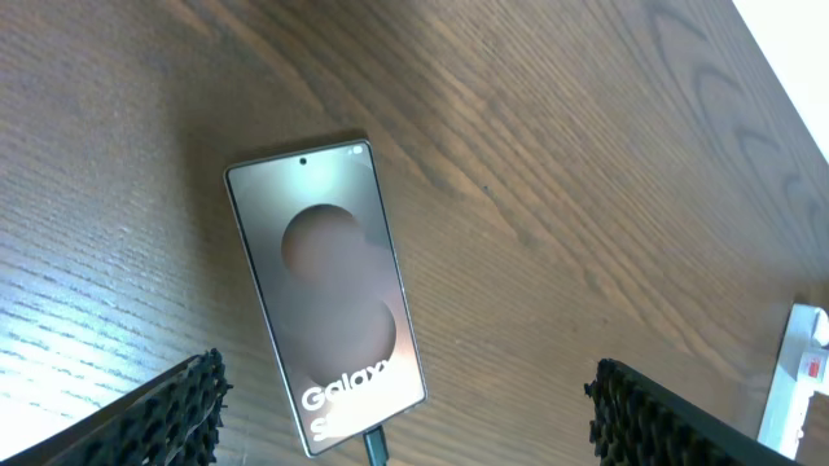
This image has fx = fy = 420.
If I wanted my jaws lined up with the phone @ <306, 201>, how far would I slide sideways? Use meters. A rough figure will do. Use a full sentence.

The horizontal offset in the image from the tool tip to the phone @ <306, 201> is 0.06 m left.

